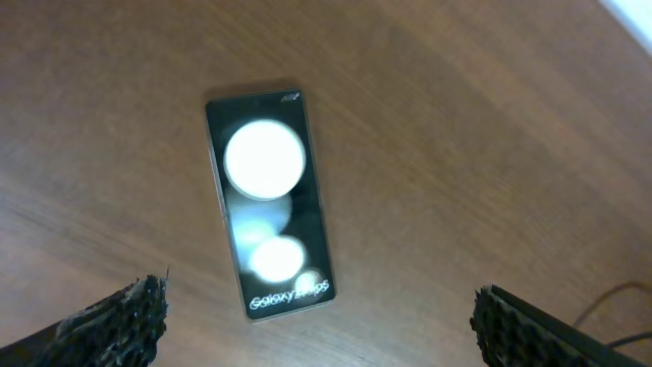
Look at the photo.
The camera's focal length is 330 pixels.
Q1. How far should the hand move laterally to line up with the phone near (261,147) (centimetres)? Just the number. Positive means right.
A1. -4.7

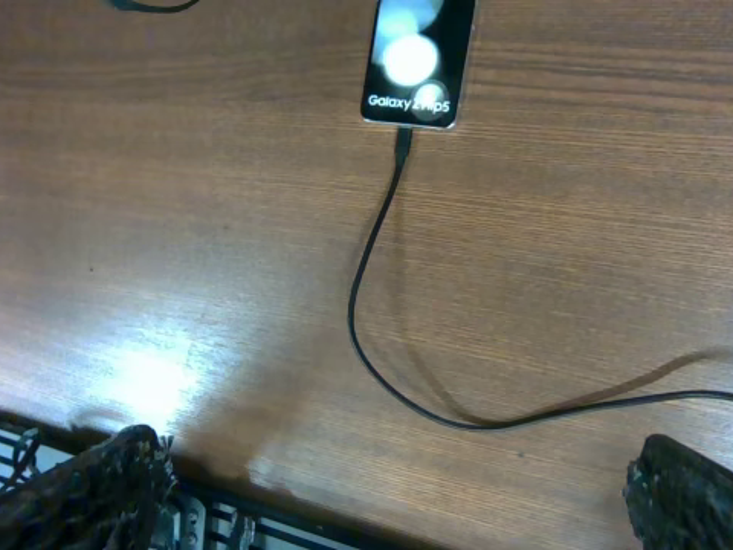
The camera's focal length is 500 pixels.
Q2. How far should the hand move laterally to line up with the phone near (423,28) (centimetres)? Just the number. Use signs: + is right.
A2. +1.2

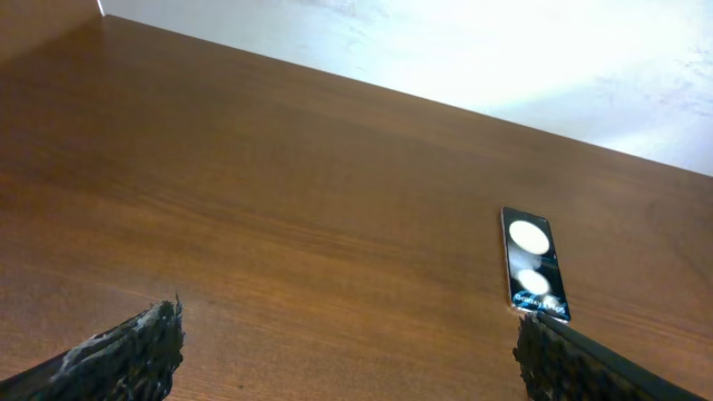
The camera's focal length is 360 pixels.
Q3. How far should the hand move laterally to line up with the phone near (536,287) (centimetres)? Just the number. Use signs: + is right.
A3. +21.5

